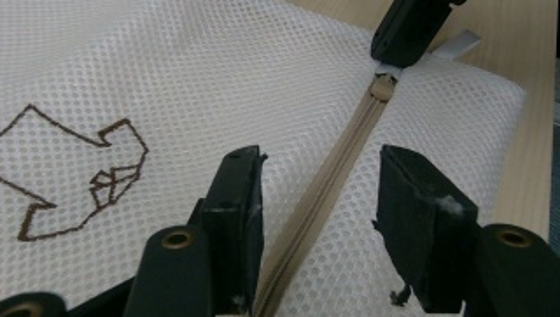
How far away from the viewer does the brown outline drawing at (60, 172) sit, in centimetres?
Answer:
15.9 centimetres
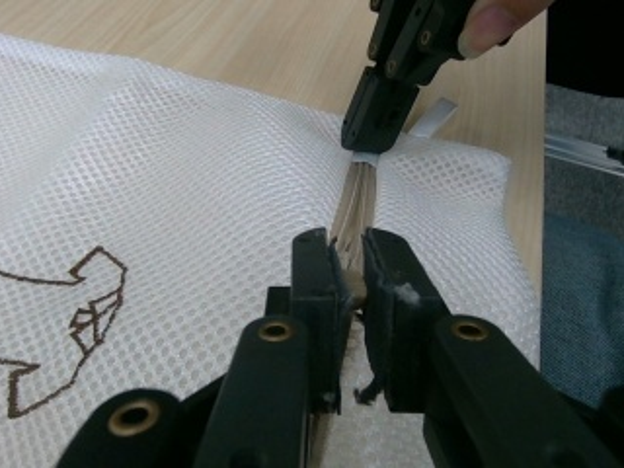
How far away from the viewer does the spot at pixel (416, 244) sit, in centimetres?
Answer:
18.4 centimetres
